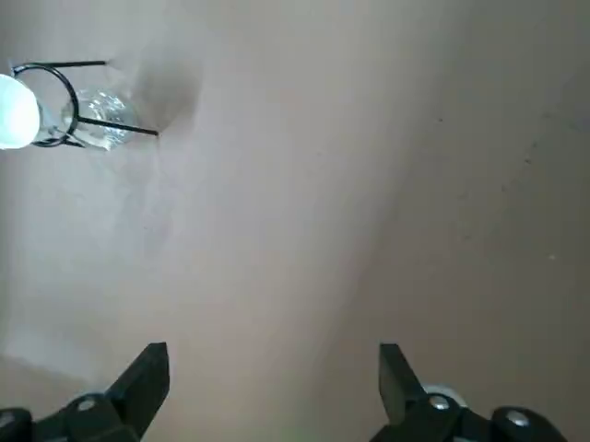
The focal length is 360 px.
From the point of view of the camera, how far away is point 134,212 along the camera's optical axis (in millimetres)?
512

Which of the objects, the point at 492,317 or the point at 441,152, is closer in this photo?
the point at 441,152

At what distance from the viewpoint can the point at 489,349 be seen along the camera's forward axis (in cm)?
50.4

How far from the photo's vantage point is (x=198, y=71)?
1.499ft

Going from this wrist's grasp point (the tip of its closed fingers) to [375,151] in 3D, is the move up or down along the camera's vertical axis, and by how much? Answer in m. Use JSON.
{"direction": "up", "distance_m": 0.146}

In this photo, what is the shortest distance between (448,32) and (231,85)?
0.269m

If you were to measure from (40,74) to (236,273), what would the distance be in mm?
380

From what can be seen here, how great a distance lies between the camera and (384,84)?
43.7 centimetres

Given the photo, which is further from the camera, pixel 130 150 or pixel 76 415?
pixel 130 150

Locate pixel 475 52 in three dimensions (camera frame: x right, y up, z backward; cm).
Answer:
(21.1, 20.1, -41.8)

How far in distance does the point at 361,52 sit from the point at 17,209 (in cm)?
54.1

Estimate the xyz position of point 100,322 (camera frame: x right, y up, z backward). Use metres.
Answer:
(-0.311, -0.159, -0.562)

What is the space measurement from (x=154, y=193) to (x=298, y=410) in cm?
39.9

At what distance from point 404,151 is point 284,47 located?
0.198m

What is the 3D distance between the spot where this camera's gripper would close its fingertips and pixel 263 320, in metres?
0.389

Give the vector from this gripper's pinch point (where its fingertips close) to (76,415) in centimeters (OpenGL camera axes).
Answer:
(-4.8, 0.5, 6.4)

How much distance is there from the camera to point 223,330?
0.542m

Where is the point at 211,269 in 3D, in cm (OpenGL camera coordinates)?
(-12.3, -6.8, -52.0)

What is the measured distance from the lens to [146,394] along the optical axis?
0.384 ft

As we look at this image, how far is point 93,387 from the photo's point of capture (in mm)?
593

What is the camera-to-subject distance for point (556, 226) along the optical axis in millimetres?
455

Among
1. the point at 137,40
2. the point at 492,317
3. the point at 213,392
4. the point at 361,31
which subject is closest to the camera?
the point at 361,31

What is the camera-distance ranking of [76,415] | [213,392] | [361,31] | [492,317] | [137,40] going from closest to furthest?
1. [76,415]
2. [361,31]
3. [137,40]
4. [492,317]
5. [213,392]

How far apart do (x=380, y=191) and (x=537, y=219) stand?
0.205 meters

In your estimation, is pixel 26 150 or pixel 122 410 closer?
pixel 122 410

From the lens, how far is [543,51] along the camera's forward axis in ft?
1.348

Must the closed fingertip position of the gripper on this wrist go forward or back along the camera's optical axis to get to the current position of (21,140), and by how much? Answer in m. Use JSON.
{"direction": "forward", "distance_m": 0.168}
